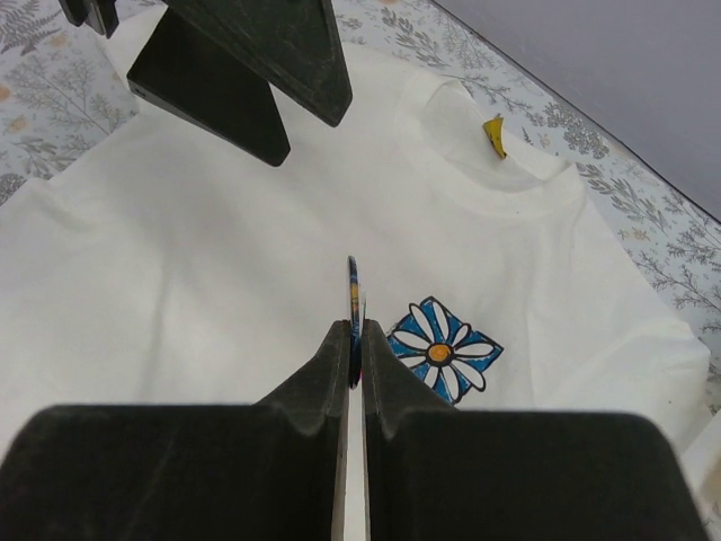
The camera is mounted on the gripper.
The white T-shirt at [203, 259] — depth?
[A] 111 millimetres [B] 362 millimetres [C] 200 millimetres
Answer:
B
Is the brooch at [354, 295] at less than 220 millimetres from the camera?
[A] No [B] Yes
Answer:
B
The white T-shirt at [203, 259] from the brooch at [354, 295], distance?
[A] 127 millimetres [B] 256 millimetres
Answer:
B
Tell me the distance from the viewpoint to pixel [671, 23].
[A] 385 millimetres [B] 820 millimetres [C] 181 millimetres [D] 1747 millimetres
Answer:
A
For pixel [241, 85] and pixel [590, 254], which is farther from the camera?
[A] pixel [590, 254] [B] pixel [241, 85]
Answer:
A
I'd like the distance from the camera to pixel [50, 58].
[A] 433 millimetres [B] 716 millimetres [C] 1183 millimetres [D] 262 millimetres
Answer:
A
